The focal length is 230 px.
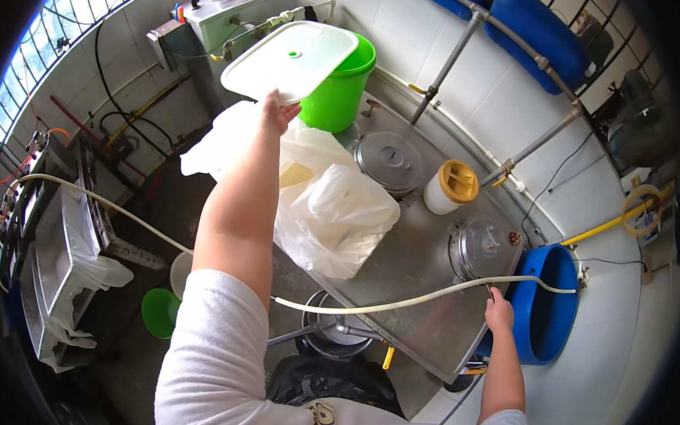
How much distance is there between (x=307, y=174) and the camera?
681mm

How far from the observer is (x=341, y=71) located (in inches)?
21.40

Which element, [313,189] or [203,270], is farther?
[313,189]

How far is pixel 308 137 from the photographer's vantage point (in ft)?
1.91

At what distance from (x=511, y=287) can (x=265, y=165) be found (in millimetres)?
966

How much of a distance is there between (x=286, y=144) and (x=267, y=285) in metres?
0.39

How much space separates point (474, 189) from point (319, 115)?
54.8 cm

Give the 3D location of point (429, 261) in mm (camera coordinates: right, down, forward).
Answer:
(298, 160, 722)

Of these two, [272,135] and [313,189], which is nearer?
[272,135]

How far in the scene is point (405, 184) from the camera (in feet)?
2.39

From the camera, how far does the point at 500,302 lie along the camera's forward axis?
20.04 inches

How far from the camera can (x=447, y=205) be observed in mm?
699

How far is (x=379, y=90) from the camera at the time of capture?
121.2cm

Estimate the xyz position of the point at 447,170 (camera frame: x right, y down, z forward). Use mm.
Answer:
(326, -126, 649)

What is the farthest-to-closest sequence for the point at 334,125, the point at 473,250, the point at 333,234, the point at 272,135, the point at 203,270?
the point at 334,125 > the point at 473,250 > the point at 333,234 > the point at 272,135 > the point at 203,270

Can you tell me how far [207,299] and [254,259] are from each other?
79mm

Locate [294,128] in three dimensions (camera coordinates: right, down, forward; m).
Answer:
(-0.117, -0.214, 0.564)

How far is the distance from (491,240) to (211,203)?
31.59 inches

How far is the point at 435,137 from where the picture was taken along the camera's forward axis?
3.415ft

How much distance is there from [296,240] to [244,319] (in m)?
0.32

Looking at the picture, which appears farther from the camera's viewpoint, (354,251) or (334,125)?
(334,125)

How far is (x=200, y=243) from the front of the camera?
0.792ft

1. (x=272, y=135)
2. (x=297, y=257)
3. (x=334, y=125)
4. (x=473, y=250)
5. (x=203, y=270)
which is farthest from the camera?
(x=334, y=125)
